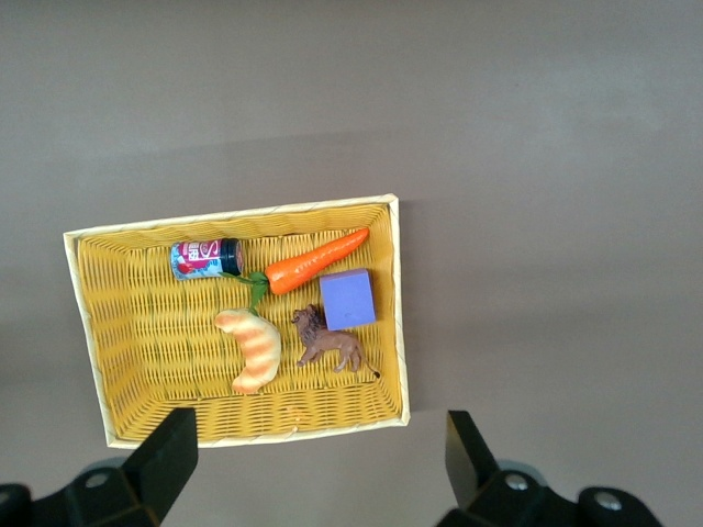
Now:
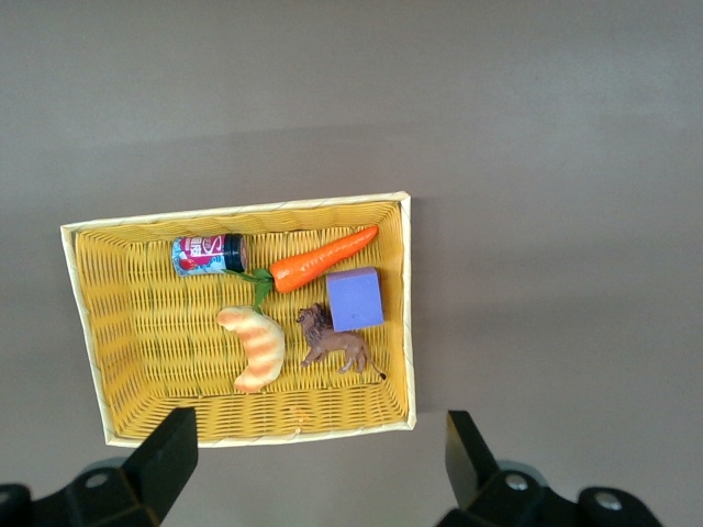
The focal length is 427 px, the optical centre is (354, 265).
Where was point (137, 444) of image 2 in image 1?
[137, 444]
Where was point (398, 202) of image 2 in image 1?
[386, 204]
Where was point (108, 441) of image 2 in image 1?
[109, 444]
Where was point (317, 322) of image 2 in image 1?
[312, 322]
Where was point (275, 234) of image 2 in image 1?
[269, 238]
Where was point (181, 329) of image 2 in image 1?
[180, 333]
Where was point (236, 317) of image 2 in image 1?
[233, 319]
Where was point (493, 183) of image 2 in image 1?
[479, 186]
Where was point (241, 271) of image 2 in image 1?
[237, 274]
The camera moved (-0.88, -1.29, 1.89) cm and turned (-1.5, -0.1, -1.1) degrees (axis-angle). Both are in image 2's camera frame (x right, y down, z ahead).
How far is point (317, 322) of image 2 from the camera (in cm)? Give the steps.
Same point in image 1: (312, 322)
Lens distortion: small
With the camera's turn undone = (312, 322) rotated by (1.5, 0.1, 1.1) degrees = (312, 310)
Disparity in y = 310 - 322 = -12 px
Pixels from centre = 310 - 265 = 45 px
Depth = (focal length * move down - pixels from centre * move ahead) / disparity = (427 * (-1.29) - 45 * 1.89) / (-12) = (-550.83 - 85.05) / (-12) = -635.88 / (-12) = 53.0 cm
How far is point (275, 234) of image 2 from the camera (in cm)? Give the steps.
Same point in image 1: (269, 238)
Lens distortion: small
With the camera's turn undone = (269, 238) rotated by (1.5, 0.1, 1.1) degrees = (270, 225)
Disparity in y = 225 - 234 = -9 px, too small to triangulate
Depth by eye ≈ 53.7 cm
